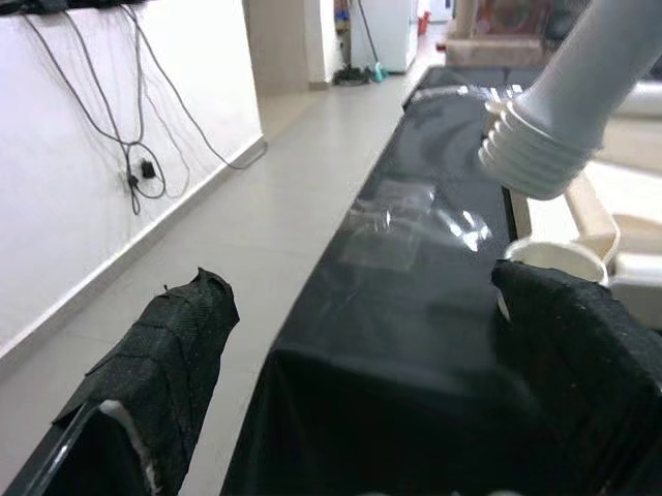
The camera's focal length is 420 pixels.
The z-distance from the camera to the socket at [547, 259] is 0.20 metres.
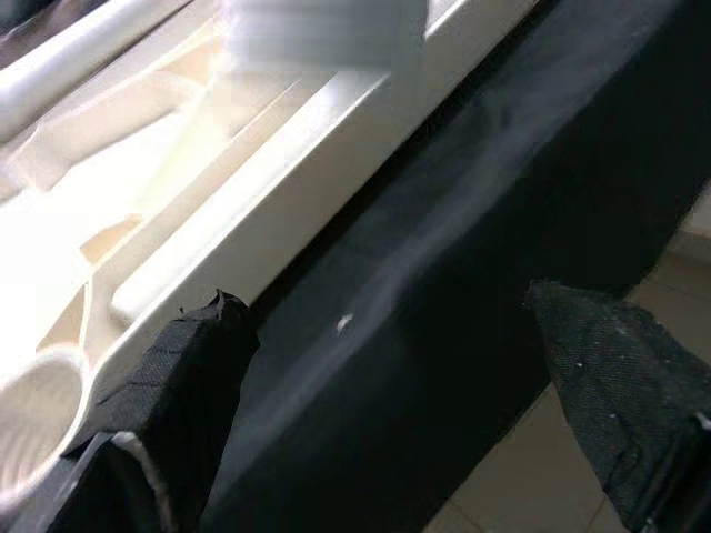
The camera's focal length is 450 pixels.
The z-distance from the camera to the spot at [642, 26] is 0.18 metres.
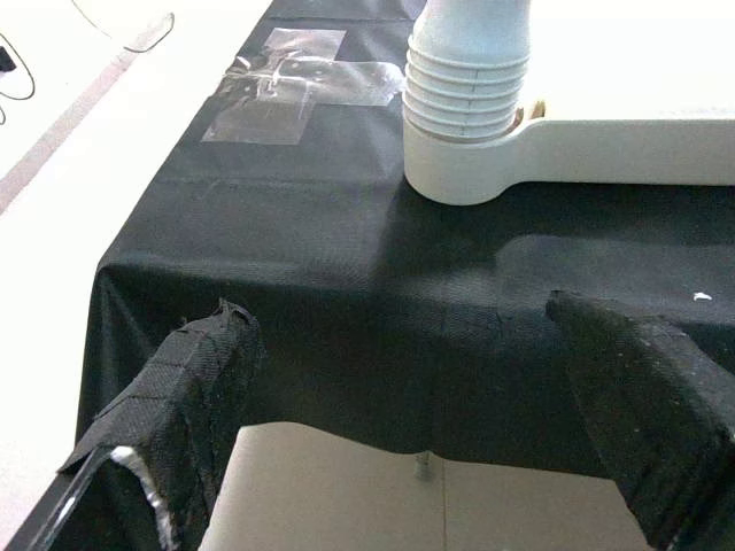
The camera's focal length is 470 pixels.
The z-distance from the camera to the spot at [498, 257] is 0.19 metres.
